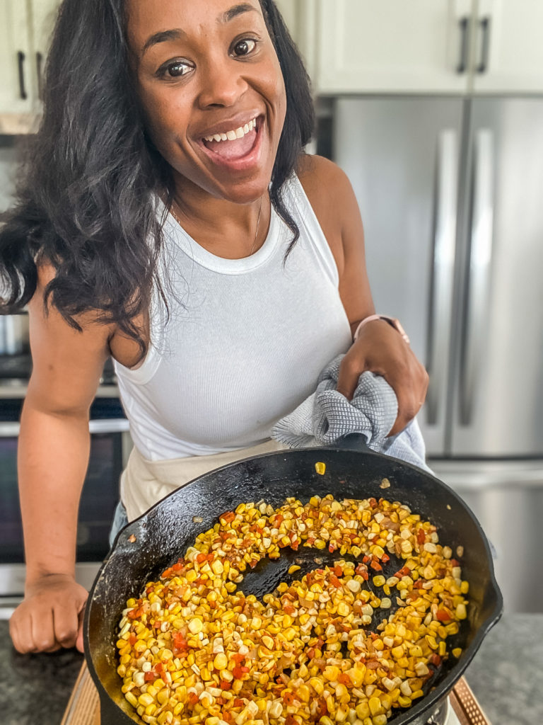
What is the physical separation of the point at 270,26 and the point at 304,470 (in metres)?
0.54

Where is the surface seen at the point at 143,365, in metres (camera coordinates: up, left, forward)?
(0.00, 0.17, 0.81)

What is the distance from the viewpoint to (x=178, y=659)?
23.4 inches

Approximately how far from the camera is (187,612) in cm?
64

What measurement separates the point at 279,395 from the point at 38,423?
1.10 feet

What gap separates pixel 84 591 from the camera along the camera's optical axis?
0.77 meters

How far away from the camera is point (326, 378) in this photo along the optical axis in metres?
0.85

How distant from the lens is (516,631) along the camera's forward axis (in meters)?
0.80

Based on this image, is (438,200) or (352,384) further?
(438,200)

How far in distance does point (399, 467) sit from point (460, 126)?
1.29 m

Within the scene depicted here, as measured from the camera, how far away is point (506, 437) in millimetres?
1883

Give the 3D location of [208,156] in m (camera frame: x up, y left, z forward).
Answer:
(0.24, 0.07, 0.70)

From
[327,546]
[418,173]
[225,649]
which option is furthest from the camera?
[418,173]

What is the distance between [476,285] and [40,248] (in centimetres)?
134

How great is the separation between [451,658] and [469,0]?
165cm

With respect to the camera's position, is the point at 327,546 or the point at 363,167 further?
the point at 363,167

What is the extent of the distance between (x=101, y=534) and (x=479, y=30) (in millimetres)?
1741

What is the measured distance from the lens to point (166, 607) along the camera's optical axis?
64 cm

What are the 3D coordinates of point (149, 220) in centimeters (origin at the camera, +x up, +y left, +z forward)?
(18, 15, 76)

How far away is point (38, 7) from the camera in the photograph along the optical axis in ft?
4.74

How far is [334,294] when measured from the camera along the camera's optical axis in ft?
2.98

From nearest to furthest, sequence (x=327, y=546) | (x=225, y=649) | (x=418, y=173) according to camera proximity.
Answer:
(x=225, y=649) < (x=327, y=546) < (x=418, y=173)

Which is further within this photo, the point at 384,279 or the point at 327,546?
the point at 384,279
